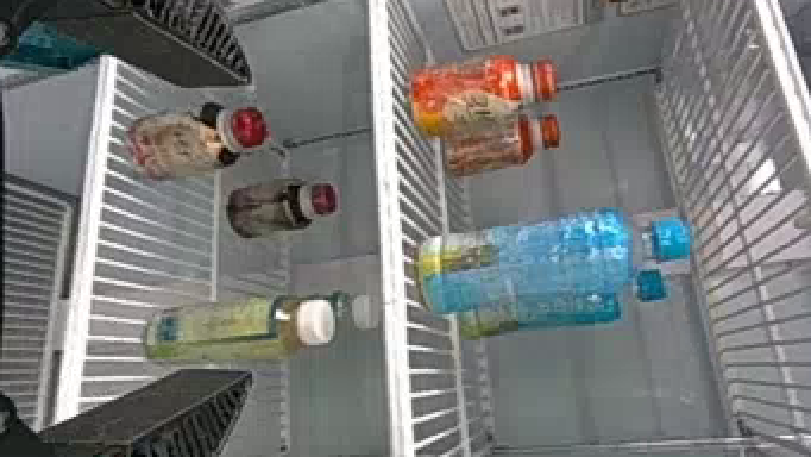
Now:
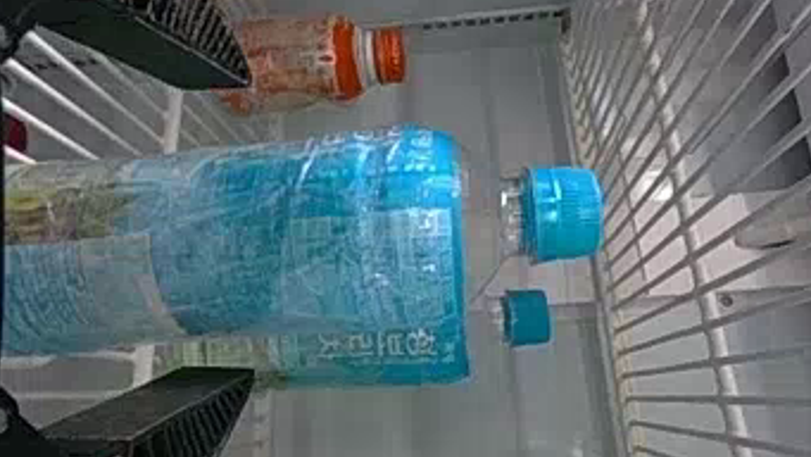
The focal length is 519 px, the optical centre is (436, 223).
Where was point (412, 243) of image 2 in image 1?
[613, 261]
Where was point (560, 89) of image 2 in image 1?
[656, 122]
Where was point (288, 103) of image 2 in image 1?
[490, 167]
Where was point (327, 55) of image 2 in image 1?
[515, 140]
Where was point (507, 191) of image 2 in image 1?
[645, 234]
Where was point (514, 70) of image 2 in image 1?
[623, 112]
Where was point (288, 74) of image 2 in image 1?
[493, 154]
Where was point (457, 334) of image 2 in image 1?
[614, 296]
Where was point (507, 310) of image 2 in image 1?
[639, 282]
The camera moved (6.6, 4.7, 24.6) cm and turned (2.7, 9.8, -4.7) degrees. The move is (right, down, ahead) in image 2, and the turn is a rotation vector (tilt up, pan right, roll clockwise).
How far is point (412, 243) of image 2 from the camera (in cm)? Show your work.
Match in image 1: (613, 261)
Lens distortion: small
Corrected for the turn = (613, 261) rotated by (-2.7, -9.8, 4.7) degrees = (515, 294)
Shift in x = 515 − 412 = 103 px
Pixels from centre = 515 − 436 = 79 px
Depth = (focal length × move right − pixels from centre × move ahead) ÷ shift = (519 × 6.6 − 79 × 24.6) ÷ 103 = (3425.4 − 1943.4) ÷ 103 = 1482 ÷ 103 = 14.4 cm
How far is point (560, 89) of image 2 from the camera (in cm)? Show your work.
Match in image 1: (656, 122)
Lens distortion: small
Corrected for the turn = (656, 122) rotated by (-2.7, -9.8, 4.7) degrees = (562, 166)
Shift in y = 166 − 89 = 77 px
Pixels from centre = 166 − 223 = -57 px
Depth = (focal length × move down − pixels from centre × move ahead) ÷ shift = (519 × 4.7 − (-57) × 24.6) ÷ 77 = (2439.3 − (-1402.2)) ÷ 77 = 3841.5 ÷ 77 = 49.9 cm
